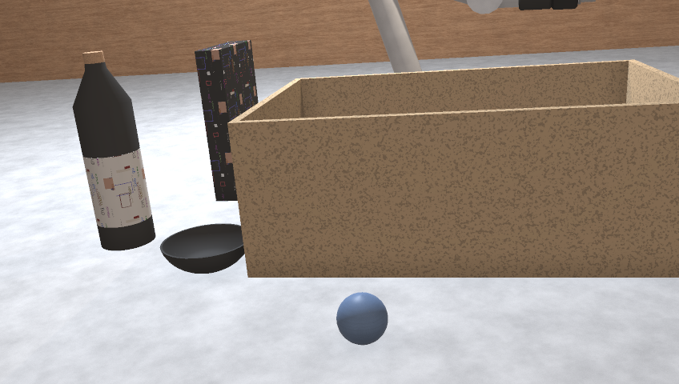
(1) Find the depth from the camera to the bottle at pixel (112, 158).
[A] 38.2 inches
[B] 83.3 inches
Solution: A
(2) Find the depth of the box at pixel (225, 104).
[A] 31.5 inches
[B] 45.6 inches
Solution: B
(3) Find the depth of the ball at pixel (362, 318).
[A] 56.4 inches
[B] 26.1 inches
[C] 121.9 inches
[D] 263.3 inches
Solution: B
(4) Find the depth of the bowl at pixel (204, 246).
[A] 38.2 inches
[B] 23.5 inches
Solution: A
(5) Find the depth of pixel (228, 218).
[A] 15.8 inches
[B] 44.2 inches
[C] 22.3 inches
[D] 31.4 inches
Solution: B
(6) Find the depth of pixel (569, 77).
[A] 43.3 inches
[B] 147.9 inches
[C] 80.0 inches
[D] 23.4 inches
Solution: A
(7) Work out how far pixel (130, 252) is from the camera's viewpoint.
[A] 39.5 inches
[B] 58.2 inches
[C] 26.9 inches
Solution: A
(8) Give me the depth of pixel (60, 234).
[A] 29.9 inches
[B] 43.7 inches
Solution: B
